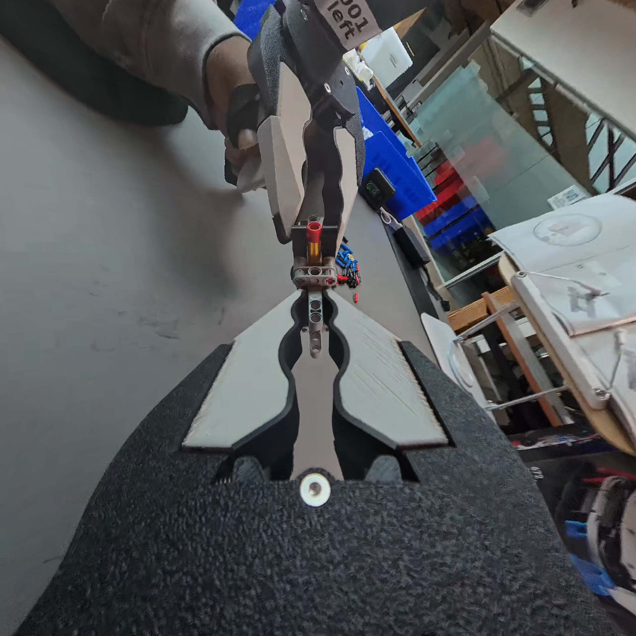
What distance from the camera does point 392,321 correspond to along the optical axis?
407mm

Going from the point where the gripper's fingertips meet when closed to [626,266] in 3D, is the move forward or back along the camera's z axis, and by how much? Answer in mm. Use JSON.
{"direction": "forward", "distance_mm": 228}

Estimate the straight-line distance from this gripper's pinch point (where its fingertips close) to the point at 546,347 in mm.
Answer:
405

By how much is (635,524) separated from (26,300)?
2.097 ft

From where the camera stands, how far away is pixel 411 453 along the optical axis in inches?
2.44

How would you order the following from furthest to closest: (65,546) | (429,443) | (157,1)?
(157,1)
(65,546)
(429,443)

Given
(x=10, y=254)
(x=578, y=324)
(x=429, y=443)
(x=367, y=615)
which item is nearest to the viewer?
(x=367, y=615)

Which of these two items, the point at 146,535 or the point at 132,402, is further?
the point at 132,402

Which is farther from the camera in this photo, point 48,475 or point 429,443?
point 48,475

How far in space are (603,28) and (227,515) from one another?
6.05 meters

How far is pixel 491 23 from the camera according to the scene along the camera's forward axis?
470.7cm

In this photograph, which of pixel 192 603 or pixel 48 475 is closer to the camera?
pixel 192 603

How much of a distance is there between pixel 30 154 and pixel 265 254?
164mm

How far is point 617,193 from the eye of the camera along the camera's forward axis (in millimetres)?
2976

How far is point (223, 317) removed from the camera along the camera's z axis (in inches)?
7.74

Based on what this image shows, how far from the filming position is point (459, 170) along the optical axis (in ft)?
14.87

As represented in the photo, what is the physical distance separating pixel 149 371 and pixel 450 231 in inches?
208.97

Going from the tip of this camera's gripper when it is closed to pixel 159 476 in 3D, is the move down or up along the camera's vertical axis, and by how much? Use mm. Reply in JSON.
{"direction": "down", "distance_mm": 48}

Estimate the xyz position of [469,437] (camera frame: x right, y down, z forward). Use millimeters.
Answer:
(37, 29, 65)

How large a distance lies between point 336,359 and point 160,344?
0.364 feet

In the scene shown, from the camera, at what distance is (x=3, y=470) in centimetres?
9.8

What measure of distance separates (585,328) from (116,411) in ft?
1.67

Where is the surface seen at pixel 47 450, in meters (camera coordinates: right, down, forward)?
(-0.109, 0.053, 0.108)

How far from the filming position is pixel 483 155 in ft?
14.06

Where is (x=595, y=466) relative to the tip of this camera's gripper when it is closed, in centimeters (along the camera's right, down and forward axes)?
(39.5, 22.6, 22.7)

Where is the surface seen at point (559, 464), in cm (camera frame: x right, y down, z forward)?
(36.9, 22.4, 40.8)

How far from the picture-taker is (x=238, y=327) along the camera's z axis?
20.2 cm
